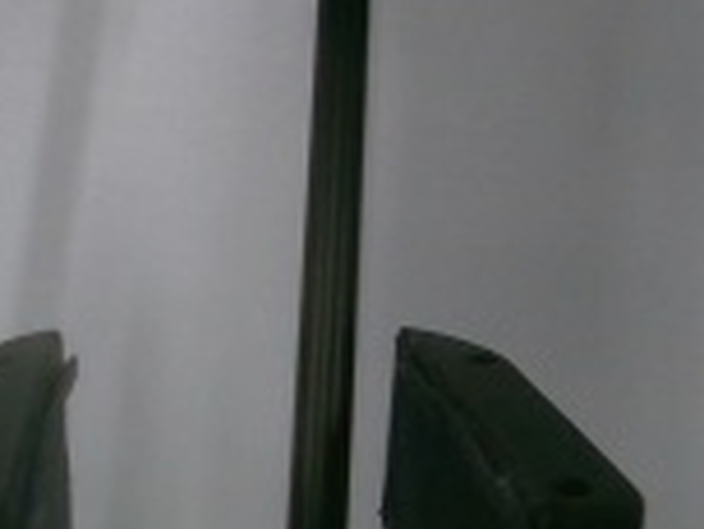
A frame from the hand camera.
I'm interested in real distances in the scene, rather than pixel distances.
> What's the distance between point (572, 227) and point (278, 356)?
5cm.
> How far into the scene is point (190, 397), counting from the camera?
15cm.
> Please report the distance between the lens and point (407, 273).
16cm.
